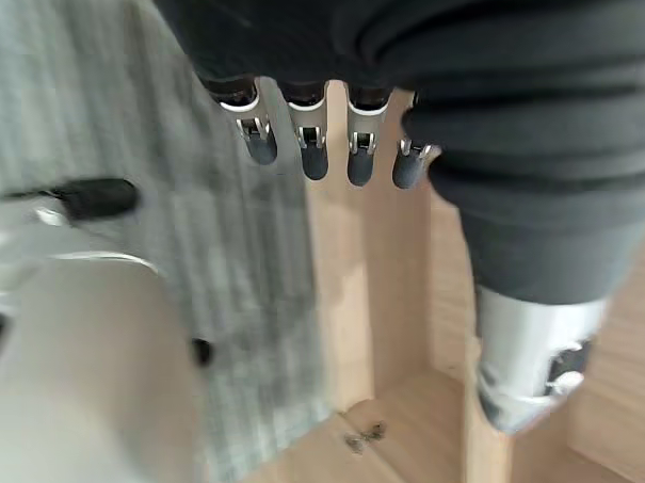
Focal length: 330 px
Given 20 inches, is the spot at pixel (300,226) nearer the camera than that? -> No.
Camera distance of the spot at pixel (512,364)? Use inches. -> It's about 3.0 inches away.
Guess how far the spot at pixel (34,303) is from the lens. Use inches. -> Roughly 7.7 inches.
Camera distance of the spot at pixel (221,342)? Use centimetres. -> The camera is 73.4 centimetres from the spot at pixel (221,342).
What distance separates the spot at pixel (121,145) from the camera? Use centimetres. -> About 58.0 centimetres from the camera.
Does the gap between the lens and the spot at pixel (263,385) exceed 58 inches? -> No.
